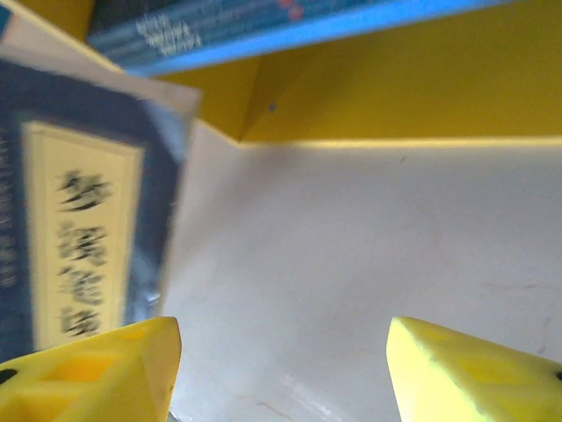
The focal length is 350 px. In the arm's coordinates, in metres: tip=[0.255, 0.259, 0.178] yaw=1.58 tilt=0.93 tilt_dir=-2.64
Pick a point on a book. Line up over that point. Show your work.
Book: at (94, 136)
Where the gripper would land: (417, 328)
Offset right in the picture ≈ -0.035 m
Offset up in the picture ≈ 0.051 m
Picture right, in the arm's axes = (cos(yaw), sin(yaw)) = (cos(1.58), sin(1.58)) = (-0.009, 1.000)
Picture up, in the arm's axes = (-sin(yaw), cos(yaw)) = (-1.000, -0.009)
Move = offset right * picture right + offset up * picture up = -0.035 * (-0.009, 1.000) + 0.051 * (-1.000, -0.009) = (-0.051, -0.035) m
Target = tip + move = (0.255, 0.259) + (-0.051, -0.035) = (0.204, 0.224) m
Length of the move = sqrt((-0.051)^2 + (-0.035)^2) = 0.062 m
Already lined up (within 0.02 m)? 0.062 >= 0.02, so no
